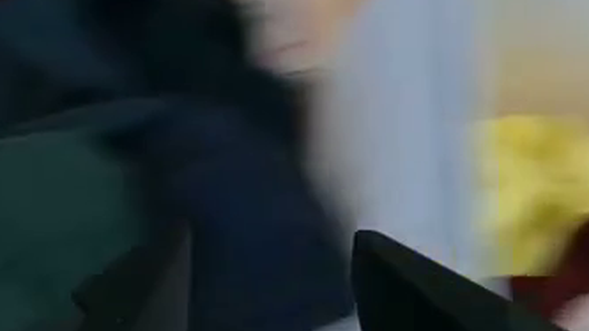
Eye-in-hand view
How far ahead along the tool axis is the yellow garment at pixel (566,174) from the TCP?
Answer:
The yellow garment is 27.0 centimetres ahead.
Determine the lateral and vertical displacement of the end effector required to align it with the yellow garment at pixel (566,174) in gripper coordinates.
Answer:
The gripper should go 23.2 centimetres to the right and 8.5 centimetres down.
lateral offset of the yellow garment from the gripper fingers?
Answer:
Just about 23.2 centimetres to the right.
